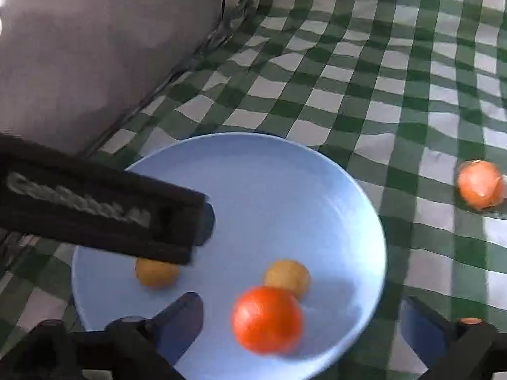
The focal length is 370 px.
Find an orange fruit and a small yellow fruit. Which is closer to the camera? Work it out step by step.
Orange fruit: pixel (266, 316), depth ≈ 19.4 cm
Small yellow fruit: pixel (285, 274), depth ≈ 22.4 cm
Comparison: 19.4 < 22.4
Closer to the camera: orange fruit
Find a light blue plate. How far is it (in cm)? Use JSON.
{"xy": [282, 202], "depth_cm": 25.9}
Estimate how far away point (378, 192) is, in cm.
29.7
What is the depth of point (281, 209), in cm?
25.8
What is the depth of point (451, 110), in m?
0.37
